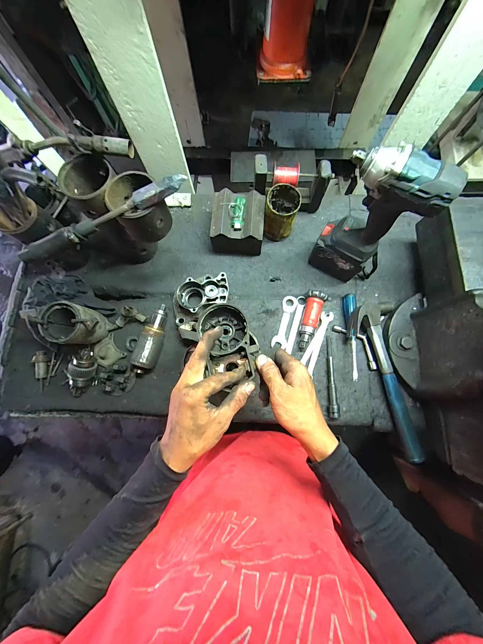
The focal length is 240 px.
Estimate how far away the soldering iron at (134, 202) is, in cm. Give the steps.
Edge pixels: (22, 260), (187, 177)
Real span parallel to the image plane: about 28.7 cm
Apparent span = sqrt((187 - 22)^2 + (260 - 177)^2) = 185 px
Distance = focal length * real span / apparent span = 240 * 28.7 / 185 = 37.2 cm
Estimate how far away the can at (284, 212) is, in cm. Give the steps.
Edge pixels: (284, 184), (279, 241)
Real span parallel to the image plane: about 13.8 cm
Apparent span = sqrt((284 - 279)^2 + (241 - 184)^2) = 57 px
Distance = focal length * real span / apparent span = 240 * 13.8 / 57 = 58.1 cm
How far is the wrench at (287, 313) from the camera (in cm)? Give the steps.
Edge pixels: (291, 295), (277, 346)
Real span parallel to the image plane: about 12.3 cm
Apparent span = sqrt((291 - 277)^2 + (346 - 295)^2) = 53 px
Distance = focal length * real span / apparent span = 240 * 12.3 / 53 = 55.7 cm
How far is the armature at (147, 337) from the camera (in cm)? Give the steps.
Edge pixels: (165, 305), (137, 369)
Real span parallel to the image plane: about 16.2 cm
Apparent span = sqrt((165 - 137)^2 + (369 - 305)^2) = 70 px
Distance = focal length * real span / apparent span = 240 * 16.2 / 70 = 55.5 cm
